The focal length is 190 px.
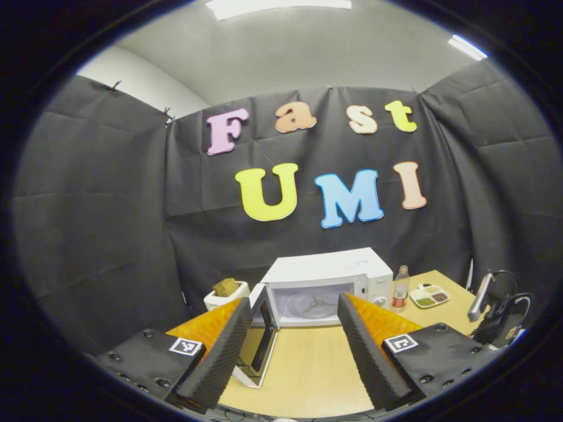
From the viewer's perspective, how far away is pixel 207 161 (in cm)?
108.4

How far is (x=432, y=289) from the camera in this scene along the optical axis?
587 millimetres

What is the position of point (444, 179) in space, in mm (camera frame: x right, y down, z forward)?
(1084, -246, 880)

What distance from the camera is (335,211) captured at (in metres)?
0.993

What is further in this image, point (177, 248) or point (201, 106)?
point (201, 106)

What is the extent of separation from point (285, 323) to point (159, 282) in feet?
2.410

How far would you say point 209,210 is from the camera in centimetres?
103.5

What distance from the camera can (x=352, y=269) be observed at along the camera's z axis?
1.885 ft

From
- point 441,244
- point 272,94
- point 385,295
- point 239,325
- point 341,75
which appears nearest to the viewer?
point 239,325

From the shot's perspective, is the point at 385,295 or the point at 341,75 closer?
the point at 385,295

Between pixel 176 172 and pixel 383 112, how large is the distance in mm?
1474

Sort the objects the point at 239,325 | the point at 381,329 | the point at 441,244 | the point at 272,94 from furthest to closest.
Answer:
the point at 272,94, the point at 441,244, the point at 239,325, the point at 381,329

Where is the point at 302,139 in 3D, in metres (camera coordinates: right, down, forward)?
(0.121, -0.485, 1.044)

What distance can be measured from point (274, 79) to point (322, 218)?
235.3 cm

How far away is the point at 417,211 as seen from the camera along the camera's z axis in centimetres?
93.0

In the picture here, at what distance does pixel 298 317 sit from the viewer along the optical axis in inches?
25.25

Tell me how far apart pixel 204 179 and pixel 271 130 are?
538 millimetres

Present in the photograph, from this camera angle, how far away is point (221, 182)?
106.1 centimetres

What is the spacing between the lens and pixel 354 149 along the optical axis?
1010mm

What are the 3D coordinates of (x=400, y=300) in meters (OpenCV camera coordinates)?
(0.464, 0.402, 0.545)

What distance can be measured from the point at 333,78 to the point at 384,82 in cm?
84.1

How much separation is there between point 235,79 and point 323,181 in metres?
2.336

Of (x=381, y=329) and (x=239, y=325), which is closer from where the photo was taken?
(x=381, y=329)
